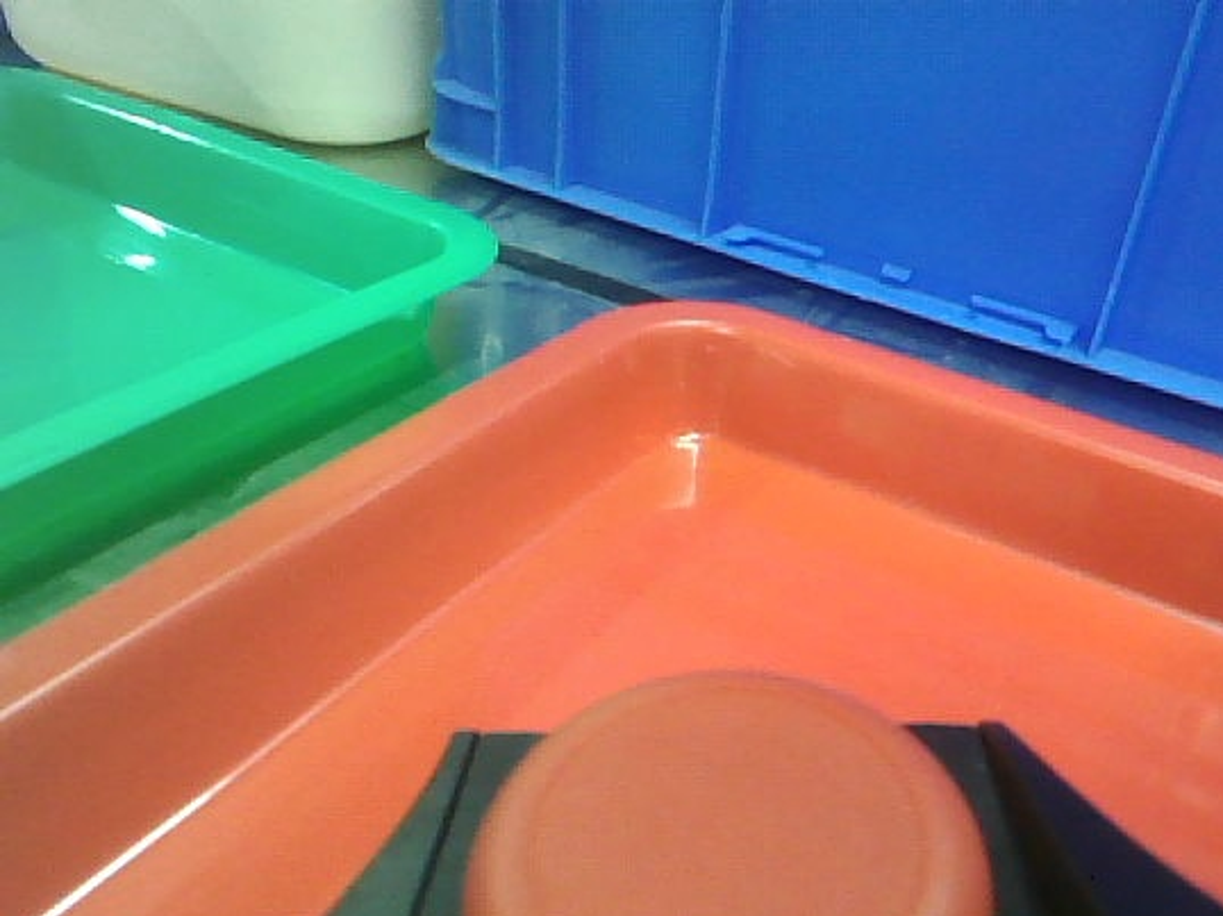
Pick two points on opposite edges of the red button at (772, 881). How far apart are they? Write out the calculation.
True size ≈ 4.0 cm
Edges: (467, 881), (989, 881)
Size in the image = 989 - 467 = 522 px
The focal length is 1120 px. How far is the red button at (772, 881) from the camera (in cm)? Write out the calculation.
Distance from the camera = focal length · true size / size in the image = 1120 · 4.0 / 522 = 8.6 cm
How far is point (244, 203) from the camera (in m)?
0.36
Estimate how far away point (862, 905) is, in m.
0.08
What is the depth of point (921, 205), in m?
0.35
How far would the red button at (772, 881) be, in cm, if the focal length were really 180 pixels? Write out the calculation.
Distance from the camera = focal length · true size / size in the image = 180 · 4.0 / 522 = 1.4 cm
